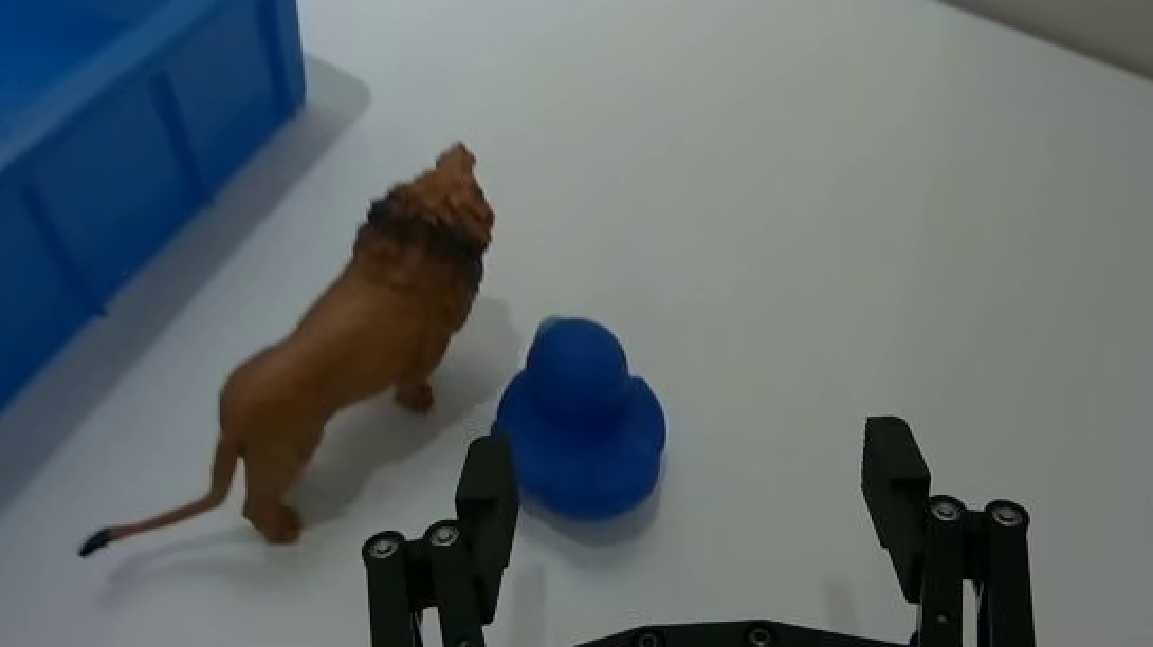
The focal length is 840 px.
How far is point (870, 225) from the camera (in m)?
0.333
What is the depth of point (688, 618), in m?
0.223
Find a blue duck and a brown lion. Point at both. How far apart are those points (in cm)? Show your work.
Blue duck: at (580, 419), depth ≈ 21.9 cm
Brown lion: at (369, 343), depth ≈ 20.3 cm
Difference in the image plane ≈ 5.5 cm
Depth difference = 21.9 - 20.3 = 1.6 cm
Distance = sqrt(difference in the image plane^2 + depth difference^2) = sqrt(5.5^2 + 1.6^2) = 5.7 cm
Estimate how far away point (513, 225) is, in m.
0.296
